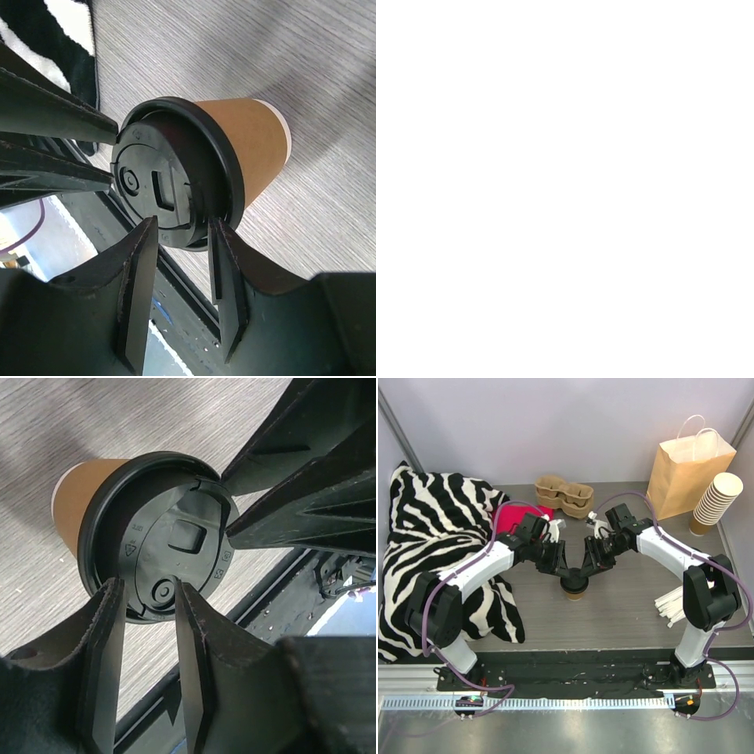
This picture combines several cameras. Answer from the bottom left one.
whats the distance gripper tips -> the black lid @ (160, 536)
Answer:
The fingertips are 2.2 cm from the black lid @ (160, 536).
